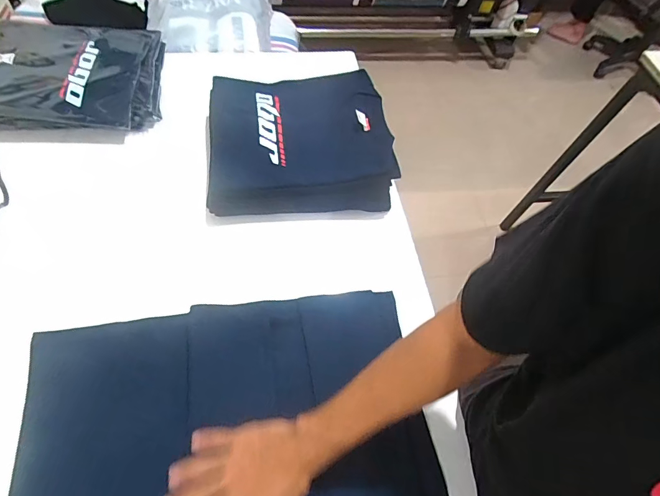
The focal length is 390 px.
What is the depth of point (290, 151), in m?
0.713
